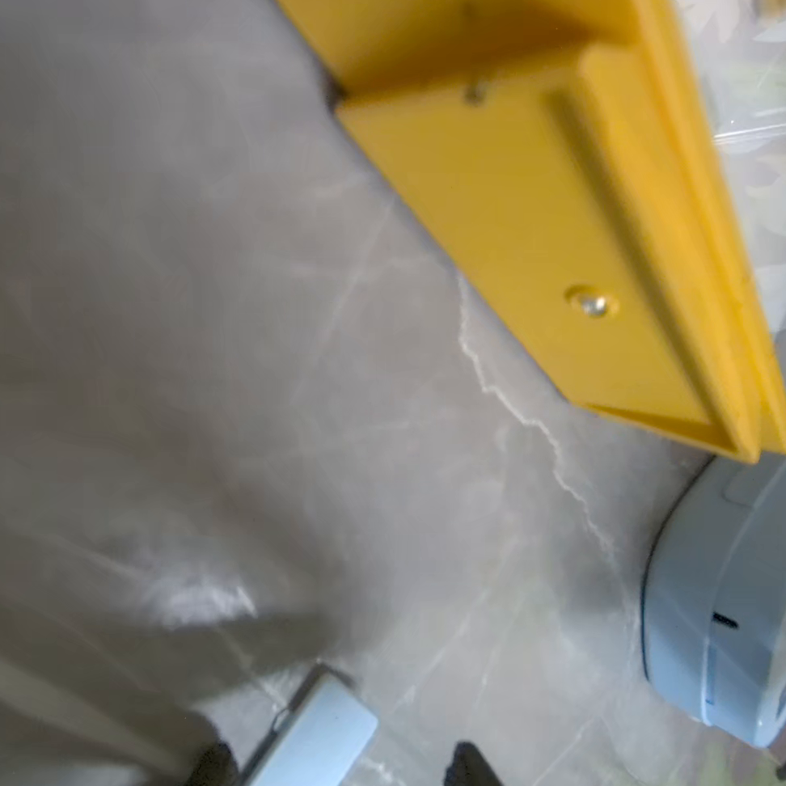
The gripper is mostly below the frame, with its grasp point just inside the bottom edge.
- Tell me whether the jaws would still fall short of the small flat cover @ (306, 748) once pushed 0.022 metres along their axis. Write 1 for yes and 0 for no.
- 0
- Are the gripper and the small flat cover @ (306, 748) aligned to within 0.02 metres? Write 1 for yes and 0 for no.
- 1
